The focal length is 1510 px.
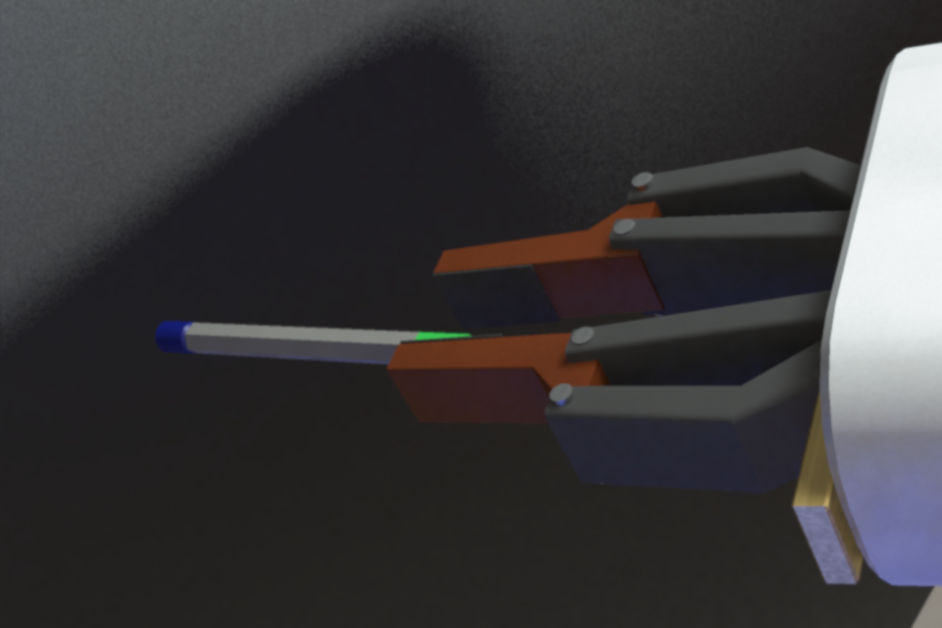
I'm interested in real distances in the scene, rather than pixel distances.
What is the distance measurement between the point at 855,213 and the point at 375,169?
21.5cm

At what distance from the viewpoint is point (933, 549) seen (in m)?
0.242

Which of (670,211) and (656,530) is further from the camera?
(656,530)

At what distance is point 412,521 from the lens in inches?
23.45

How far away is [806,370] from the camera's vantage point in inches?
10.31

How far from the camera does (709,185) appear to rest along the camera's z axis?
0.313 metres

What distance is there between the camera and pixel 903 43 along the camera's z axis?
0.640m

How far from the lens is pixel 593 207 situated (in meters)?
0.547

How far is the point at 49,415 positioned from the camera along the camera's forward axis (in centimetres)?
41.6

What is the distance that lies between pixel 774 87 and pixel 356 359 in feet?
0.997

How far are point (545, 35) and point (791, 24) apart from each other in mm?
141

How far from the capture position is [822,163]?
0.302 metres

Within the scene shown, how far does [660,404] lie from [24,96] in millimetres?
170

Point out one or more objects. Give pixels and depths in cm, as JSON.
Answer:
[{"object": "pencil", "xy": [286, 341], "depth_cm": 34.8}]

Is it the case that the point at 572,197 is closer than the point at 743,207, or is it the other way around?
the point at 743,207

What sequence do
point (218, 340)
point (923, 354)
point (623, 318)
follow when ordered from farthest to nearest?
1. point (623, 318)
2. point (218, 340)
3. point (923, 354)

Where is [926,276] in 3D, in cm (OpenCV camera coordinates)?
(7.2, -0.6, 23.9)

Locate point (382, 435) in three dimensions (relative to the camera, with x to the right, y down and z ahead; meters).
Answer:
(-0.032, 0.044, 0.541)
